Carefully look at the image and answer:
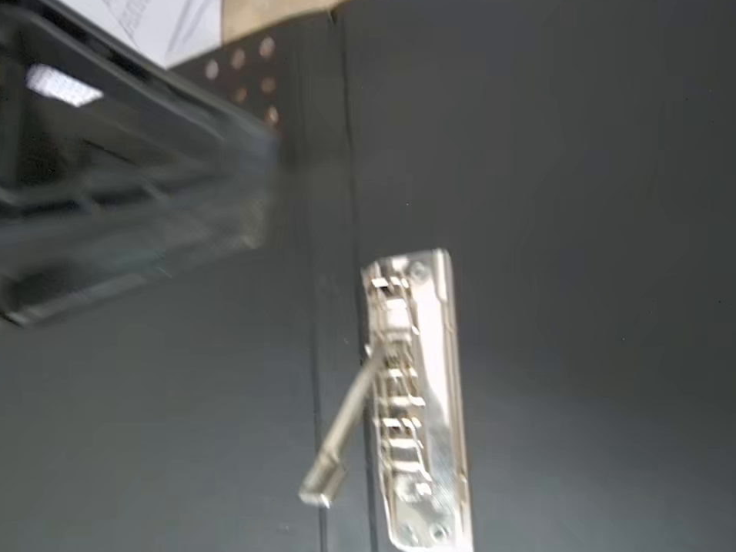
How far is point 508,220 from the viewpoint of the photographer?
0.196 metres

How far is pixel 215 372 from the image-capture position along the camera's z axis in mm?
226

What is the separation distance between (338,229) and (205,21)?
0.411 feet

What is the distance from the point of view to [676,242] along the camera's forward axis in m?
0.179

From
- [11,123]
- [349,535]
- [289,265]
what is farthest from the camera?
[289,265]

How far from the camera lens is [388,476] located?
19.7 centimetres

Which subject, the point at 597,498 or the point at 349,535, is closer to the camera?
the point at 597,498

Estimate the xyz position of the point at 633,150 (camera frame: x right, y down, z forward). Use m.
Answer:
(0.082, -0.037, 0.187)

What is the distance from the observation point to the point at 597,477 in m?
0.177

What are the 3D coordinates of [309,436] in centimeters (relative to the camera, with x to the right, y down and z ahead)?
(-2.5, 6.1, 20.8)

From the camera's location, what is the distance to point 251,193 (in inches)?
5.09

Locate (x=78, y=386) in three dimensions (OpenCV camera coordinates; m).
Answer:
(-0.153, 0.055, 0.251)

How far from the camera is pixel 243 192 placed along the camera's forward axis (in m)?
0.128

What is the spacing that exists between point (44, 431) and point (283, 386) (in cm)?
15.0

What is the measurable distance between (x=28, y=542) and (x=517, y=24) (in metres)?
0.325

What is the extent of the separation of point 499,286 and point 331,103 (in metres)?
0.098

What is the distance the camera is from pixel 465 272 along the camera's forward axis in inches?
7.78

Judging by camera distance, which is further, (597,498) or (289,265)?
(289,265)

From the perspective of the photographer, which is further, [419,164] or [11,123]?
[419,164]

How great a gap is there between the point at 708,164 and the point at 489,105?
6.9 cm

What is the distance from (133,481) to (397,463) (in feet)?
0.433

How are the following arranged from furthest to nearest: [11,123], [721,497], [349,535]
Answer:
[349,535] → [721,497] → [11,123]

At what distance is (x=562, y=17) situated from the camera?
0.199 meters
